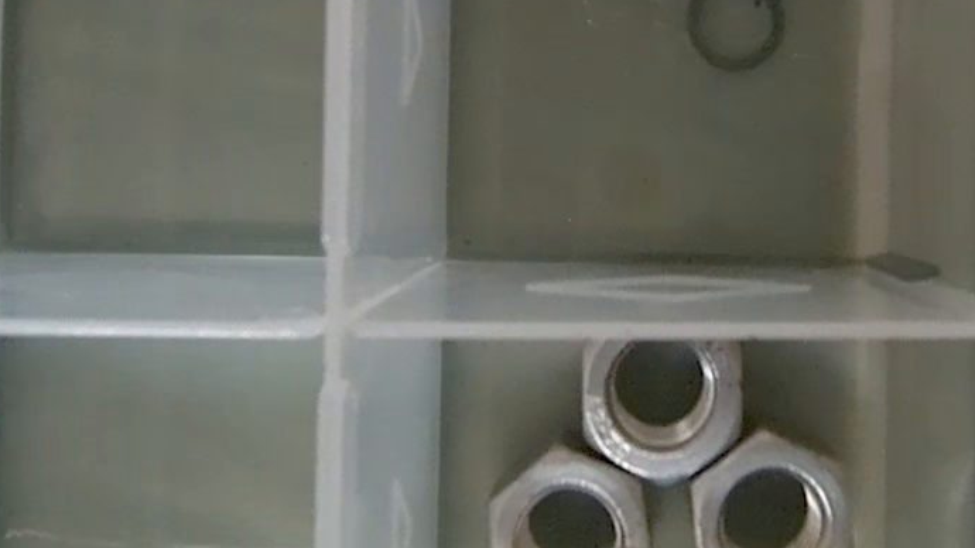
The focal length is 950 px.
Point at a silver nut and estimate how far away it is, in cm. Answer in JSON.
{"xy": [654, 439], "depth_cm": 14.3}
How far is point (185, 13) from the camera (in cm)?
15.3
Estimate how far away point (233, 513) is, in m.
0.152
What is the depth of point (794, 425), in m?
0.151
